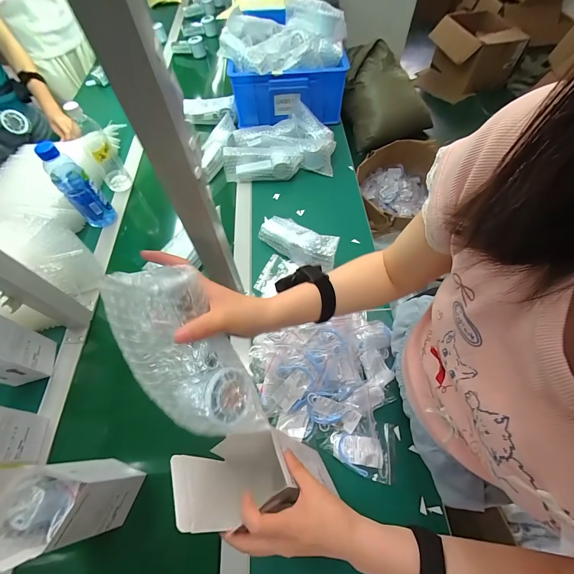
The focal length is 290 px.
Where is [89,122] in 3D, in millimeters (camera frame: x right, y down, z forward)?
(-483, -400, 702)

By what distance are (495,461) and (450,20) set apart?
8.110 feet

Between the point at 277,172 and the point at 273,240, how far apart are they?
0.784 ft

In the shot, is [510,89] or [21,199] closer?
[21,199]

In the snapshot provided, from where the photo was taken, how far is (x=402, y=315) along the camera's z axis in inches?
19.98

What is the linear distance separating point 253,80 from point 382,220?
695 mm

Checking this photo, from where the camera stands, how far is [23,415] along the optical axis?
469 mm

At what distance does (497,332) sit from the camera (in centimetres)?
20.7

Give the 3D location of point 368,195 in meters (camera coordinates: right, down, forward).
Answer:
(0.405, -0.455, 1.435)

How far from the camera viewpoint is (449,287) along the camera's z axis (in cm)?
24.7

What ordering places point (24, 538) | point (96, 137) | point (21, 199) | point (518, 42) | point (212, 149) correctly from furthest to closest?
1. point (518, 42)
2. point (212, 149)
3. point (96, 137)
4. point (21, 199)
5. point (24, 538)

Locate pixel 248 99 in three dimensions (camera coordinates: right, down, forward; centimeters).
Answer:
(-12.1, -58.4, 89.5)

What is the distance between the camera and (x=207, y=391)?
0.27m

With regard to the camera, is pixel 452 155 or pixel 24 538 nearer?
pixel 452 155

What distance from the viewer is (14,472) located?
320 millimetres

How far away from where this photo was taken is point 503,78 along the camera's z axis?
202.0 centimetres

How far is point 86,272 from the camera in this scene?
633mm

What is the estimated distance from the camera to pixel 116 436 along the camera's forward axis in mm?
690

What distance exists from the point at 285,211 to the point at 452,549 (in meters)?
0.78

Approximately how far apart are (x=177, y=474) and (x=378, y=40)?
83.69 inches

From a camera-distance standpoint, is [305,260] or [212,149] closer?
[305,260]

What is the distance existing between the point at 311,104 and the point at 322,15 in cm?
19.5

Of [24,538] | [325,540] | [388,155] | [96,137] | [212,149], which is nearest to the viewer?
[325,540]
